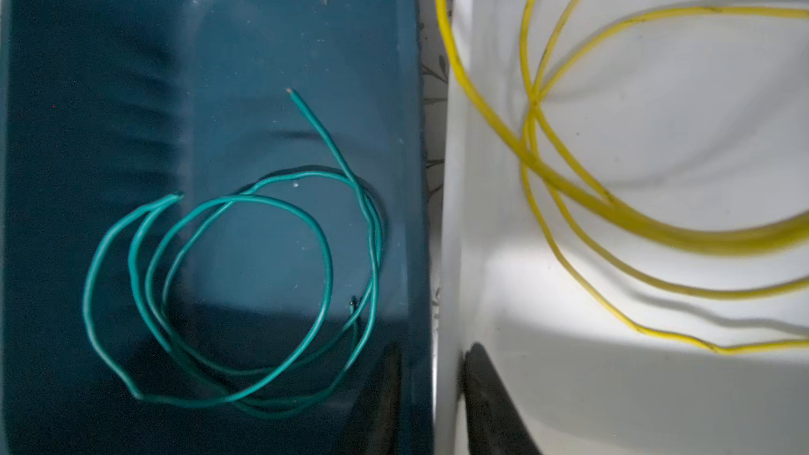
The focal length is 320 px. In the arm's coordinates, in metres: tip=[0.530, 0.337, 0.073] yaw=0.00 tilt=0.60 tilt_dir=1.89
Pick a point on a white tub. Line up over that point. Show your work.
White tub: at (726, 119)
Where the gripper would land: (429, 361)
Offset right in the picture ≈ 0.113 m
Offset up in the picture ≈ 0.077 m
Picture right, in the arm's axes = (cos(yaw), sin(yaw)) = (cos(0.00), sin(0.00)) = (1.000, 0.000)
Picture up, in the arm's axes = (-sin(yaw), cos(yaw)) = (0.000, 1.000)
Move = offset right × picture right + offset up × picture up = 0.113 × (1.000, 0.000) + 0.077 × (0.000, 1.000) = (0.113, 0.077) m
Goal = tip + move = (0.530, 0.337) + (0.113, 0.077) = (0.643, 0.414) m
Length of the move = √(0.113² + 0.077²) = 0.137 m
Already lined up (within 0.02 m)? 0.137 ≥ 0.02, so no
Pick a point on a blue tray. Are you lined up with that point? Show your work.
Blue tray: at (173, 11)
Where the gripper would land: (429, 361)
Offset right in the picture ≈ -0.144 m
Offset up in the picture ≈ 0.141 m
Picture right, in the arm's axes = (cos(yaw), sin(yaw)) = (cos(0.00), sin(0.00)) = (1.000, 0.000)
Picture up, in the arm's axes = (-sin(yaw), cos(yaw)) = (0.000, 1.000)
Move = offset right × picture right + offset up × picture up = -0.144 × (1.000, 0.000) + 0.141 × (0.000, 1.000) = (-0.144, 0.141) m
Goal = tip + move = (0.530, 0.337) + (-0.144, 0.141) = (0.386, 0.478) m
Length of the move = √((-0.144)² + 0.141²) = 0.202 m
Lined up (within 0.02 m)? 0.202 ≥ 0.02, so no
